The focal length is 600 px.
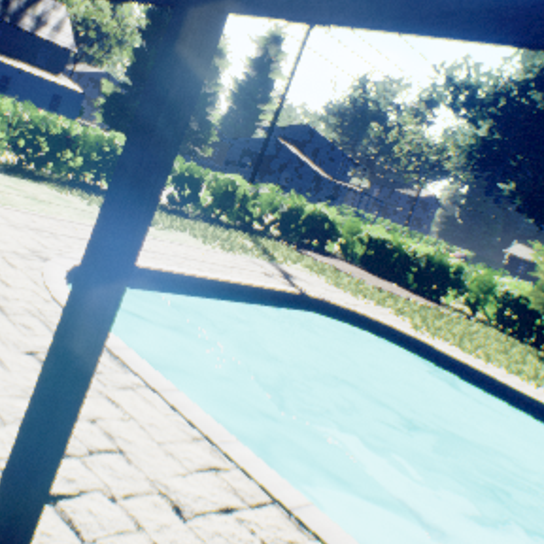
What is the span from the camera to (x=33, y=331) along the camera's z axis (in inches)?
238

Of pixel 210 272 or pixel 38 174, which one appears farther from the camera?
pixel 38 174

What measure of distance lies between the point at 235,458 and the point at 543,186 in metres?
36.1

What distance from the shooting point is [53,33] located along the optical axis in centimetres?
5149

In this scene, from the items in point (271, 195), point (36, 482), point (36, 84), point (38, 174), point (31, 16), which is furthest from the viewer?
point (31, 16)

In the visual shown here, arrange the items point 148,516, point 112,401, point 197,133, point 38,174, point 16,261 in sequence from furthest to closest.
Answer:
point 197,133
point 38,174
point 16,261
point 112,401
point 148,516

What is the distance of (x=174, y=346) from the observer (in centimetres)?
1220

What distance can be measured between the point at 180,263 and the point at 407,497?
262 inches

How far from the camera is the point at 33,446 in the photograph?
8.39 ft

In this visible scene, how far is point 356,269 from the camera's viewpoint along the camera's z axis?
26.1 m

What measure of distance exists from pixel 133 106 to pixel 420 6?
4833cm

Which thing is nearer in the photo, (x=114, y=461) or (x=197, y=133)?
(x=114, y=461)

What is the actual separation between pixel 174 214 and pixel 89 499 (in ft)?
52.7

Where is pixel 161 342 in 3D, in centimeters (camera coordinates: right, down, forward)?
(-219, 129, 1187)

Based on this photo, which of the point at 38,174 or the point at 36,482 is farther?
the point at 38,174

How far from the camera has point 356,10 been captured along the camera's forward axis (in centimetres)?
191

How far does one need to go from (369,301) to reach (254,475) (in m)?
13.3

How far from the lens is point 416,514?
43.6ft

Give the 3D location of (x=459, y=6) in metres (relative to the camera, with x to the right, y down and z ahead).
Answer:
(0.53, -0.76, 1.71)

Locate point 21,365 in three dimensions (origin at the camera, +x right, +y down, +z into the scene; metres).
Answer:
(-2.21, 0.80, 5.26)

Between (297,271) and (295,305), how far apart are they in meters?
3.71

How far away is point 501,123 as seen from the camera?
3673cm

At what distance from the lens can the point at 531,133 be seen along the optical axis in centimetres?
3526
